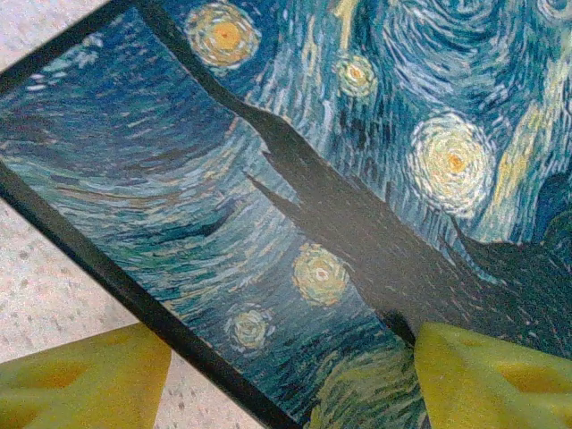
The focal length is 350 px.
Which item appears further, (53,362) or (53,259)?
(53,259)

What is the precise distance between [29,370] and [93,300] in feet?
0.30

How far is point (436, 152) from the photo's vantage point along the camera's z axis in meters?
0.11

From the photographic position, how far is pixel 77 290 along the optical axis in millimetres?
143

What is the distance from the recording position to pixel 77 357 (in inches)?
2.59

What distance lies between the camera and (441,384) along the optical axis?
0.07 metres

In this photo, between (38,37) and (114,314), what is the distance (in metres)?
0.12

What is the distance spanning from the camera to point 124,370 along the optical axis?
6.4cm

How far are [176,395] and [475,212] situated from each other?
0.14 metres

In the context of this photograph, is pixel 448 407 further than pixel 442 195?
No

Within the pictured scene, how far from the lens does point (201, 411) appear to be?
6.05 inches

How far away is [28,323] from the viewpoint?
0.14 metres

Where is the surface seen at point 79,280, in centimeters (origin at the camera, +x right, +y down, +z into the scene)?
(-8.6, 2.8, 14.4)

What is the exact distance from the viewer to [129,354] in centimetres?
6.6

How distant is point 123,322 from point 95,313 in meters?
0.01

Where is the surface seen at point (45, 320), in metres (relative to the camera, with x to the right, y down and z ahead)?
(-0.097, 0.043, 0.139)

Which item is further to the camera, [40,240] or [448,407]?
[40,240]

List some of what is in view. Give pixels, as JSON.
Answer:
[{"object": "dark rectangular box", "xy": [295, 180]}]
